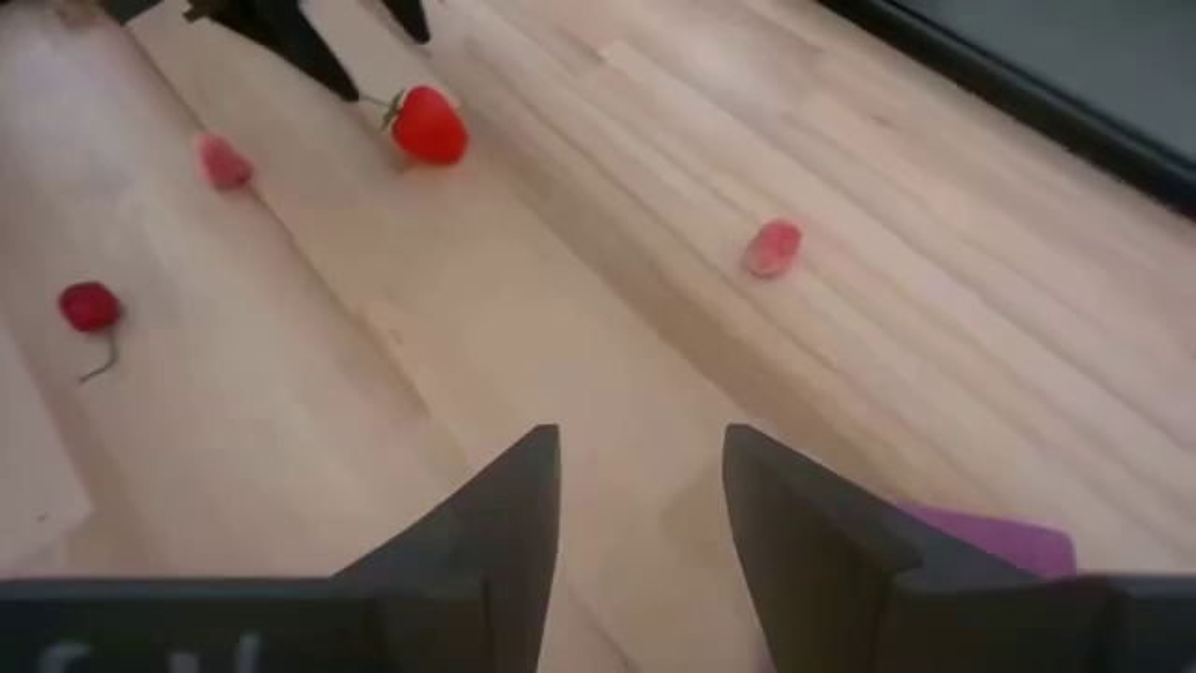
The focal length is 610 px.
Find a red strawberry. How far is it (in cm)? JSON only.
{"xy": [770, 255], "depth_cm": 31.7}
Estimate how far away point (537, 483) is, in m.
0.081
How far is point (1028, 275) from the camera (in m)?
0.323
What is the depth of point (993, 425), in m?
0.284
